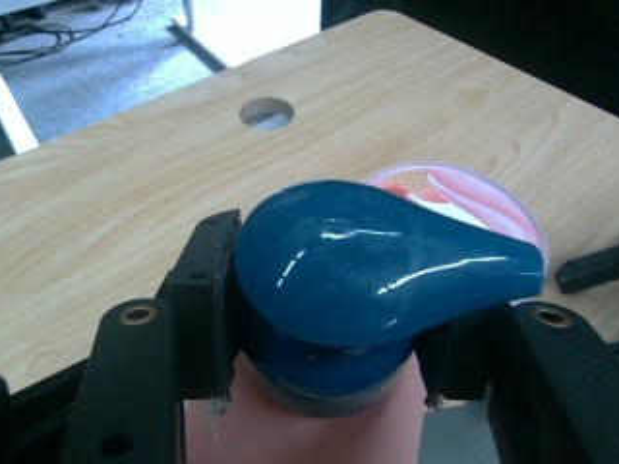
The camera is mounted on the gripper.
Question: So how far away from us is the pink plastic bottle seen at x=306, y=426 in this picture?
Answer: Roughly 9 cm from the viewpoint.

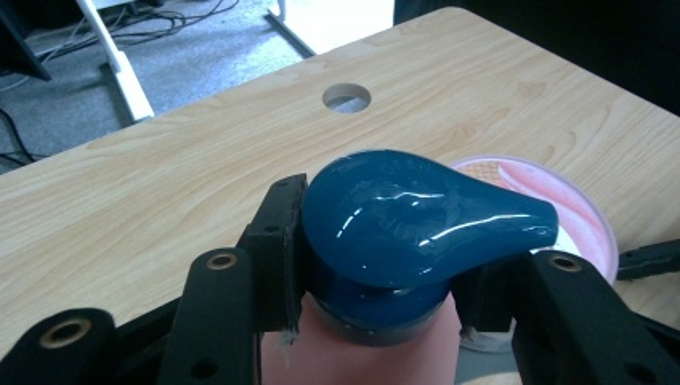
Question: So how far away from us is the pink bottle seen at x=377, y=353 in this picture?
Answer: Roughly 8 cm from the viewpoint.

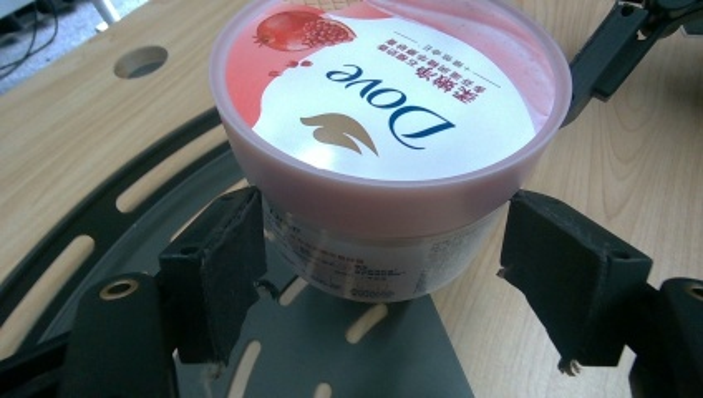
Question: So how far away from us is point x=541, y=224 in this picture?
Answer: Roughly 8 cm from the viewpoint.

